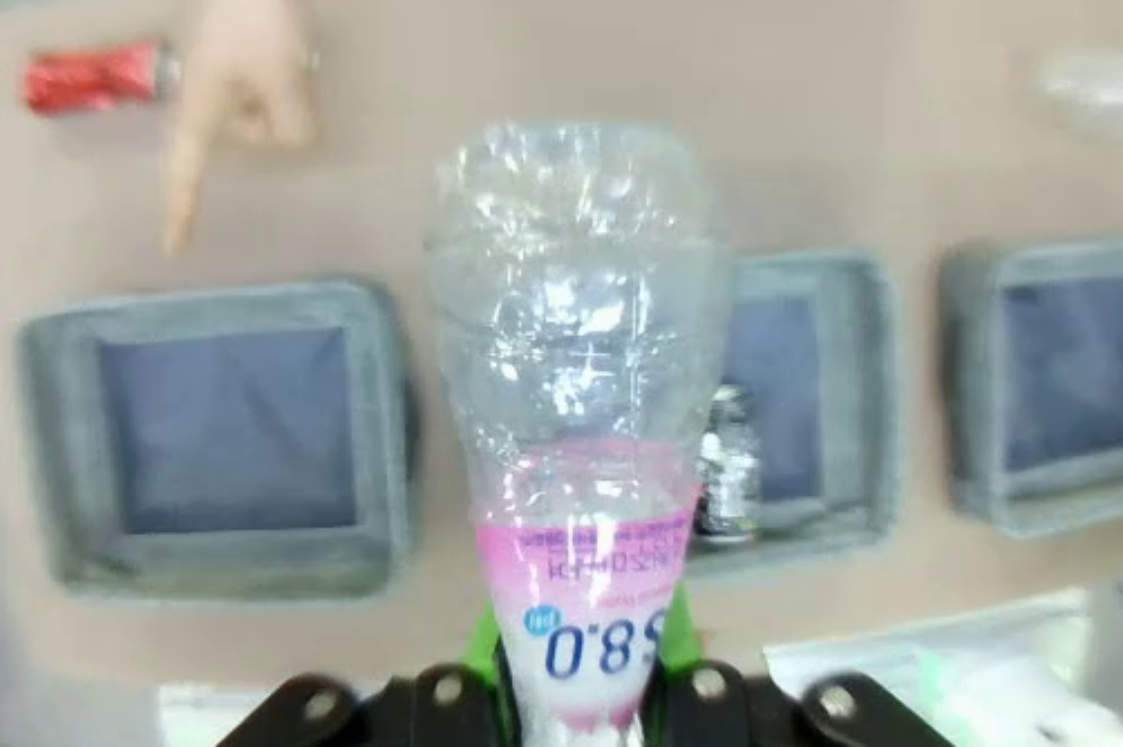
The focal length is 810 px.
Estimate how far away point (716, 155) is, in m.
0.59
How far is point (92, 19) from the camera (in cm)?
56.0
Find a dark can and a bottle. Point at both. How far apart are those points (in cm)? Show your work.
Dark can: pixel (725, 517), depth ≈ 56.2 cm
Bottle: pixel (578, 253), depth ≈ 9.9 cm
Gap across the image ≈ 17.1 cm
Depth gap = 56.2 − 9.9 = 46.3 cm
Total distance = √(gap across the image² + depth gap²) = √(17.1² + 46.3²) = 49.4 cm
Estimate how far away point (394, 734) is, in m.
0.10
